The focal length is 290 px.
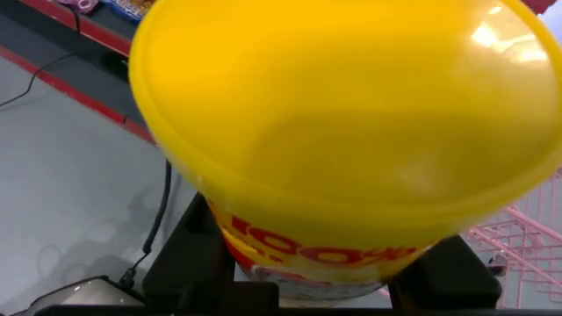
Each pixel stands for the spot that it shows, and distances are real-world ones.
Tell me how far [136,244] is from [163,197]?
179mm

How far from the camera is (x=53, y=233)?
3.228ft

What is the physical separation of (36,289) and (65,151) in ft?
1.573

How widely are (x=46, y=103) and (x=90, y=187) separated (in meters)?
0.437

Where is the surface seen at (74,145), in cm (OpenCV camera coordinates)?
(-79.0, -5.6, 111.3)

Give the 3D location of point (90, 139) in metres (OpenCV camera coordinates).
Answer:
(-0.738, -0.081, 1.127)

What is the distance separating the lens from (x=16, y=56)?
46.43 inches

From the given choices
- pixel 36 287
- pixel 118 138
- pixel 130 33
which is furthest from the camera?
pixel 118 138

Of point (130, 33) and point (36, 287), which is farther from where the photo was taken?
point (36, 287)

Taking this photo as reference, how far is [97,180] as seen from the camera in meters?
1.067

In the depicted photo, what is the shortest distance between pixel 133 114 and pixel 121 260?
0.521 meters

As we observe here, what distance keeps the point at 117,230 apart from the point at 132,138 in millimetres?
355

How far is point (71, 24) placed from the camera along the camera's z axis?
77.9 cm

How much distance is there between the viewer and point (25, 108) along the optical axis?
3.810 feet

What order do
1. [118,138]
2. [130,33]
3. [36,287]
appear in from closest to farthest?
[130,33] → [36,287] → [118,138]

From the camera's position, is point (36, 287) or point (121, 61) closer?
point (36, 287)

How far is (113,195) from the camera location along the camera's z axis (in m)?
1.051

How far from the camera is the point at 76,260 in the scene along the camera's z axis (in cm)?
95.8

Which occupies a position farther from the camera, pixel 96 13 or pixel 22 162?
pixel 22 162

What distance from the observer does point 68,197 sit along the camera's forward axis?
3.398 ft

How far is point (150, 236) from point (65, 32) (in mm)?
962

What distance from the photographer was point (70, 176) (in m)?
1.066

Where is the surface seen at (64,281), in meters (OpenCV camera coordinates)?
(-0.690, 0.390, 0.933)
